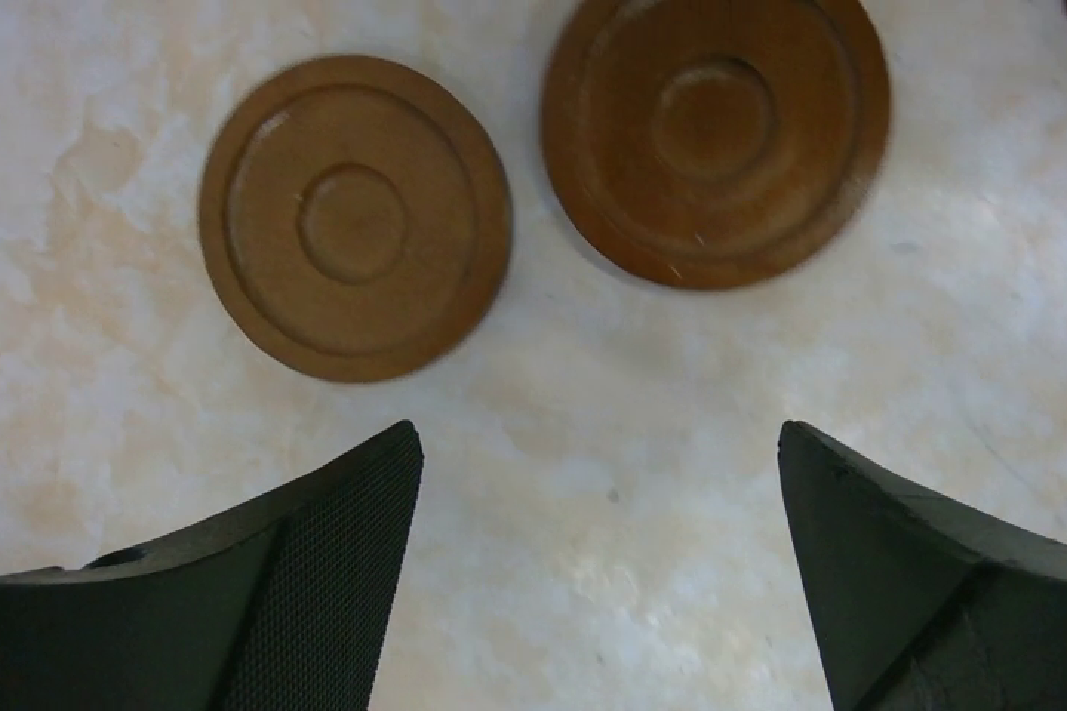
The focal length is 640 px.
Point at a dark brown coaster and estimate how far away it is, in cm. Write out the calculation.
Location: (354, 193)
Edge pixels: (354, 57), (354, 381)
Size in the image = 381 - 57 = 324 px
Physical size: about 10.9 cm
Depth = focal length * physical size / size in the image = 640 * 10.9 / 324 = 21.5 cm
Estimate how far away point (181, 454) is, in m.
0.243
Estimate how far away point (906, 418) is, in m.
0.216
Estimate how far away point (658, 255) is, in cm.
20.8
